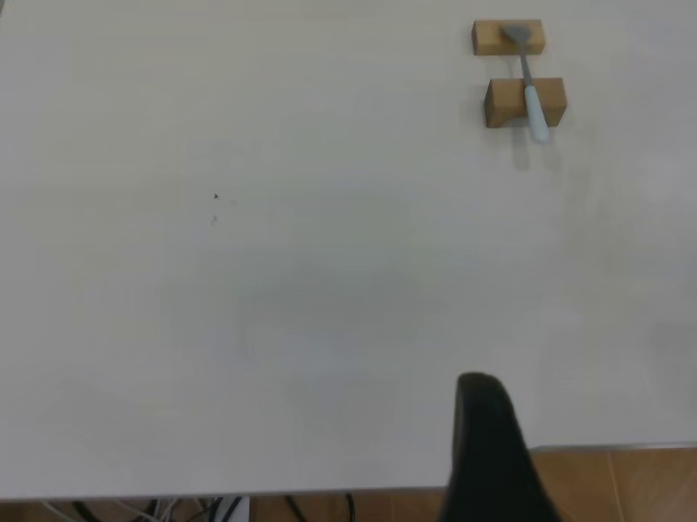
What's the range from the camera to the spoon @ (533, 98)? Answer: 54.4 centimetres
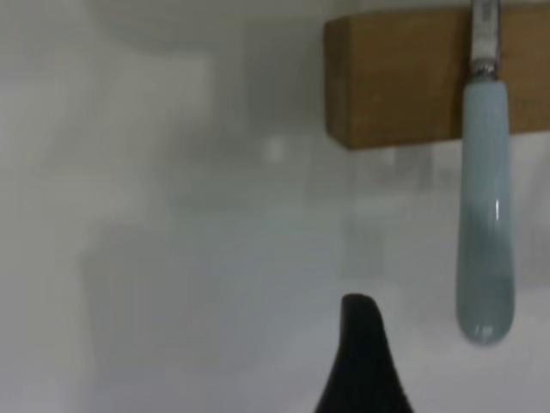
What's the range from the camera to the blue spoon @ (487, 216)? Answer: 11.9 centimetres
